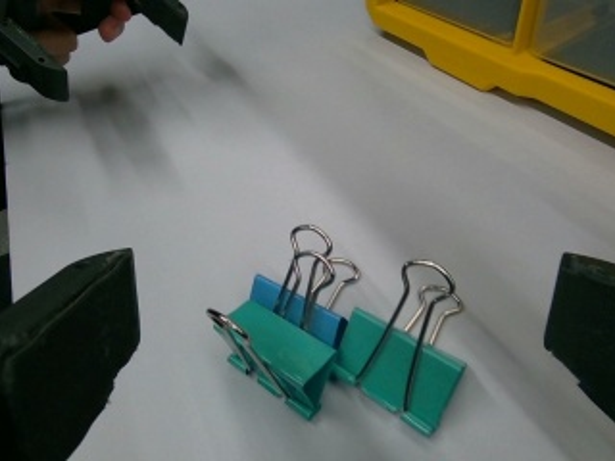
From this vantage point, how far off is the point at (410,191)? 8.6 inches
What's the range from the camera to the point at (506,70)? 9.4 inches
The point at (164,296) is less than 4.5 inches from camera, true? No
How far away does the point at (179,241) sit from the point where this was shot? 8.7 inches
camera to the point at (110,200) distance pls 9.9 inches
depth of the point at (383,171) 9.1 inches
